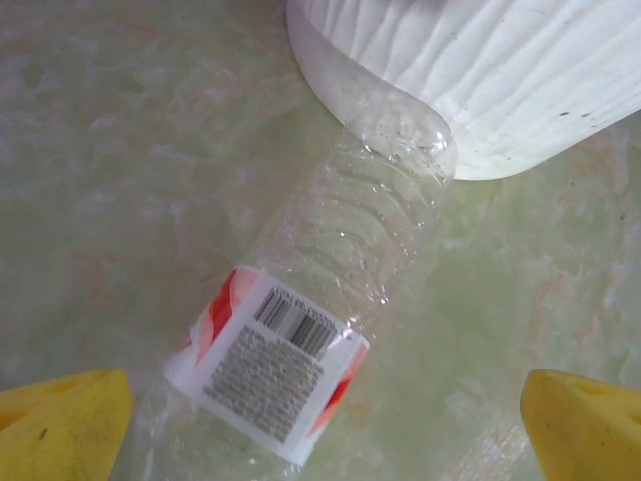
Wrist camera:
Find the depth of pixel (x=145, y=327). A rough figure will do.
About 18 centimeters.
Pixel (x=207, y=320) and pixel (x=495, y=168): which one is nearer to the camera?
Pixel (x=207, y=320).
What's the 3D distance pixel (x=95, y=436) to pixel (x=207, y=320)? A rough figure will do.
About 6 centimeters.
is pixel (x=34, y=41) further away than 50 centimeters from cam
No.
